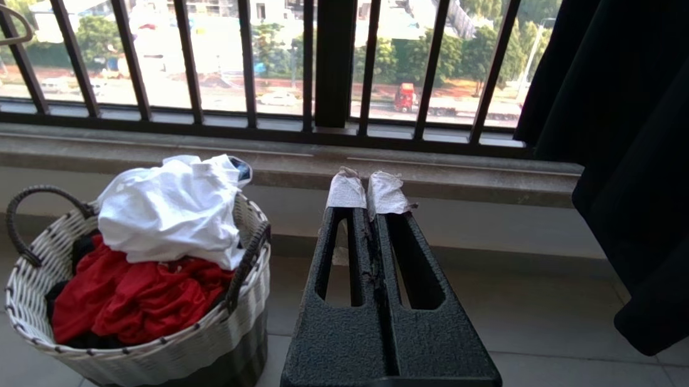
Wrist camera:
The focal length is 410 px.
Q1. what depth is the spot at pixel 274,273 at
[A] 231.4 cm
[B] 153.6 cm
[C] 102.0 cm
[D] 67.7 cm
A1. C

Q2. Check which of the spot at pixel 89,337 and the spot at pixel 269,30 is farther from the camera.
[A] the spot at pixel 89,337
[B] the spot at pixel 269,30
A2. B

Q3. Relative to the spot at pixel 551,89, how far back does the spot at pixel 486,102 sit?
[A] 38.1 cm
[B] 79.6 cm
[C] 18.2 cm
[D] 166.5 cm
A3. A

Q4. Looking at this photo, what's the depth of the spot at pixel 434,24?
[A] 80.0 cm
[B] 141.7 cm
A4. A

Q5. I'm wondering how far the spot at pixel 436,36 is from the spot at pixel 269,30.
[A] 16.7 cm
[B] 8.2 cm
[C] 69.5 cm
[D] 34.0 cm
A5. D

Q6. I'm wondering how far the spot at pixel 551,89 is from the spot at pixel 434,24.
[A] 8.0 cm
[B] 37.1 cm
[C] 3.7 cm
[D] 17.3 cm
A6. B

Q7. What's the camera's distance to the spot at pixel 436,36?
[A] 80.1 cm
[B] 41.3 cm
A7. A

